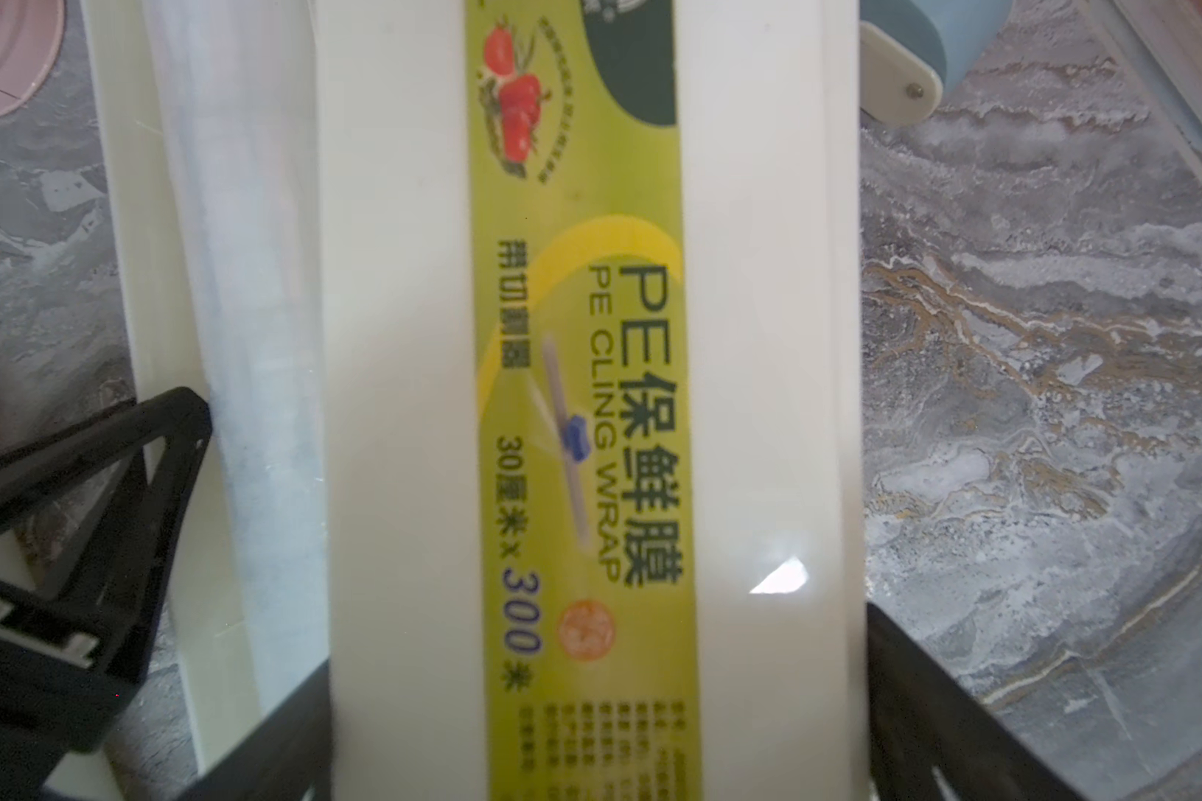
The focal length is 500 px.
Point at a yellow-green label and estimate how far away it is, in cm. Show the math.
Location: (577, 197)
Opposite edges: (478, 361), (687, 355)
Size in the image = √((687 - 478)² + (361 - 355)²) = 209 px
Physical size ≈ 3.0 cm
Depth = focal length × physical size / size in the image = 500 × 3.0 / 209 = 7.2 cm
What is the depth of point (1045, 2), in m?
0.198
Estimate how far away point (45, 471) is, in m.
0.133
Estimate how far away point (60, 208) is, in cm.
25.4
